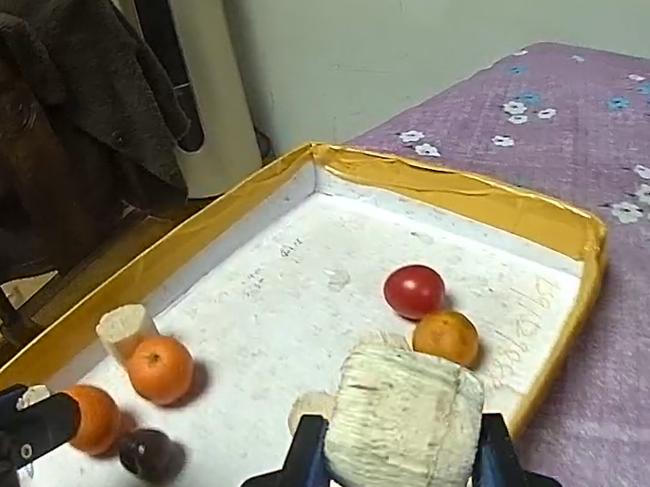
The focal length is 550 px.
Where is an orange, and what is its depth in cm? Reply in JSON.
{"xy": [445, 335], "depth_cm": 25.2}
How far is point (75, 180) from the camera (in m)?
0.847
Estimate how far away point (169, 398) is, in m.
0.253
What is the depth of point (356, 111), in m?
1.787
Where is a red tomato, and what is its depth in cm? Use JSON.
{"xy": [410, 290], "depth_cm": 28.1}
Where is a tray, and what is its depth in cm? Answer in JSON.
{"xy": [271, 282], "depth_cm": 32.8}
